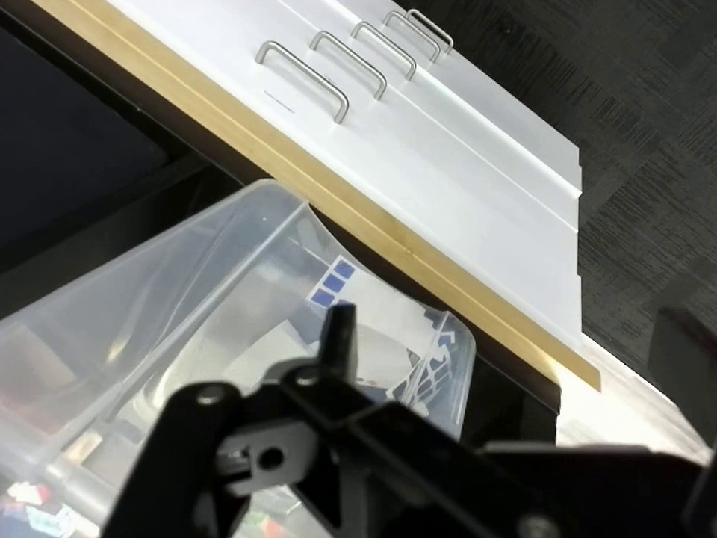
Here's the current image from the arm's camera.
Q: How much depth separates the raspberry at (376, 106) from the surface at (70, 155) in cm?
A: I don't see the raspberry anywhere in the frame.
Q: Point to any container, then give the depth in cm.
A: (168, 300), 32.1 cm
Q: What is the depth value of the surface at (644, 183) in cm?
A: Looking through the camera, the surface at (644, 183) is about 122.1 cm away.
Q: Length of the straight line joining the surface at (657, 144) and the surface at (523, 101) in cm?
A: The distance separating the surface at (657, 144) and the surface at (523, 101) is roughly 31.3 cm.
